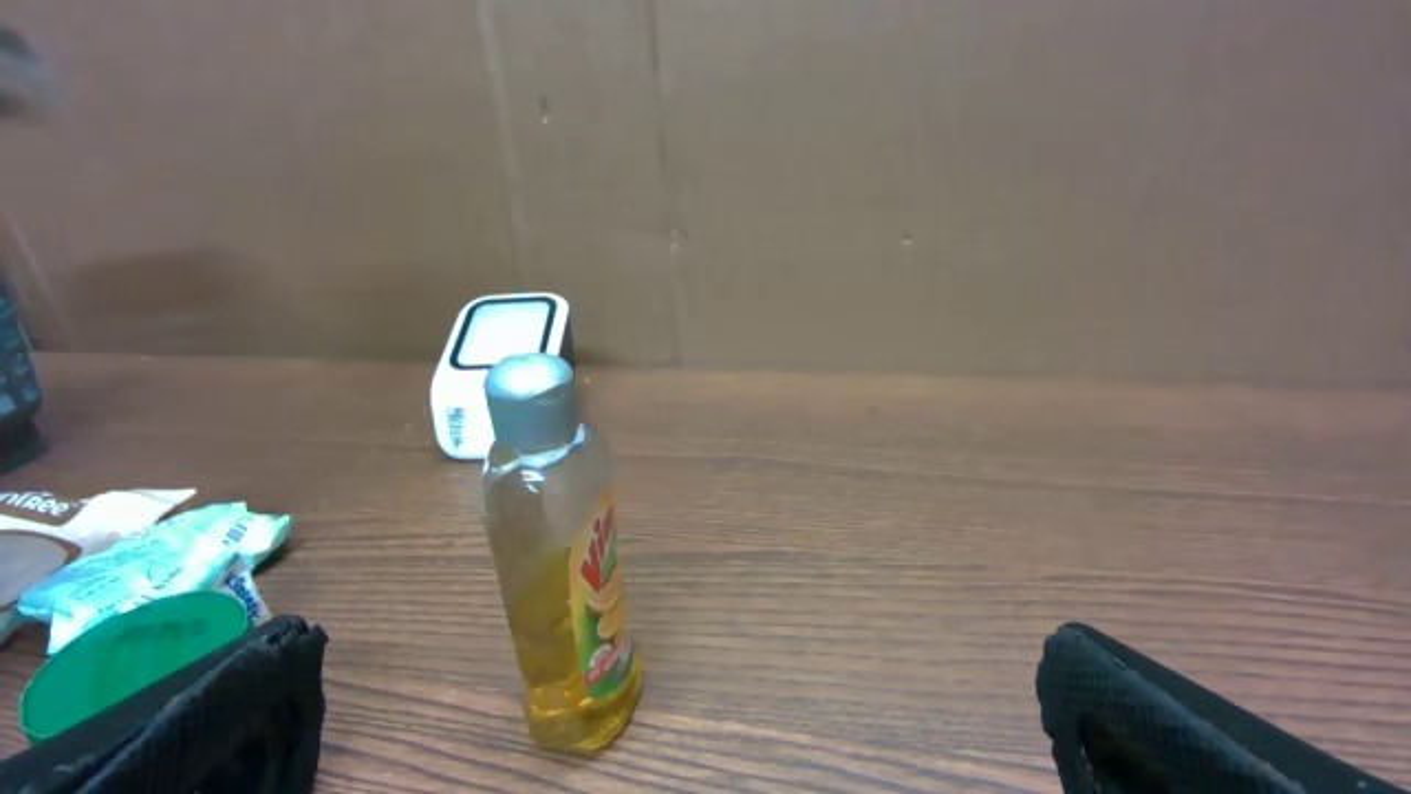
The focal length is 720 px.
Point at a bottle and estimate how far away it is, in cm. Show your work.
Position in the image: (561, 576)
Edge pixels: (494, 562), (616, 545)
Apparent span = √((616 − 494)² + (562 − 545)²) = 123 px
Real span ≈ 4.5 cm
Depth = focal length × real span ÷ apparent span = 720 × 4.5 ÷ 123 = 26.3 cm
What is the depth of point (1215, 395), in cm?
53.9
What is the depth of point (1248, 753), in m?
0.062
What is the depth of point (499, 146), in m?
0.610
